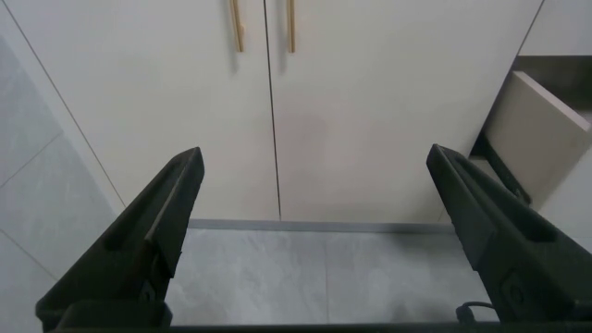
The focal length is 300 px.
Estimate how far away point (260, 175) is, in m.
0.64
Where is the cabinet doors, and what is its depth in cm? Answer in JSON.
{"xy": [371, 110], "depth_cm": 52.9}
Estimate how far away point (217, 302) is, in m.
0.75
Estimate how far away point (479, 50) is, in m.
0.45
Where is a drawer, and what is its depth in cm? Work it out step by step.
Position in the image: (542, 129)
Endpoints: (507, 165), (558, 99)
Size in pixels = √((558 - 507)² + (165 - 99)²) = 83 px
Actual size ≈ 12.2 cm
Distance = focal length · actual size / size in pixels = 300 · 12.2 / 83 = 44.1 cm
